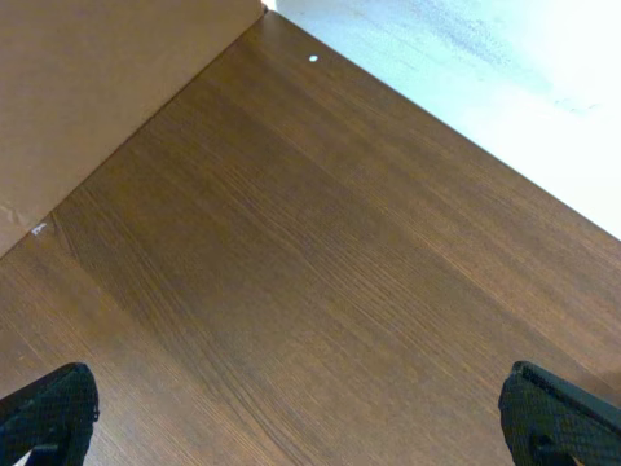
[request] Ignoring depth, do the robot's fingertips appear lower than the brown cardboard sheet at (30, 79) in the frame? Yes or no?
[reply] Yes.
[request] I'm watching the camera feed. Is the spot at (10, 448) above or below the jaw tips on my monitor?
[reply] Below.
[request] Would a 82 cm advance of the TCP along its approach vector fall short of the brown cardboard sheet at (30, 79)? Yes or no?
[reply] No.
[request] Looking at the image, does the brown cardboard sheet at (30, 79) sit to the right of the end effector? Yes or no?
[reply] No.
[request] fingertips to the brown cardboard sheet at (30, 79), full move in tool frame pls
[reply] Left by 26.1 cm / up by 3.1 cm / forward by 34.5 cm.
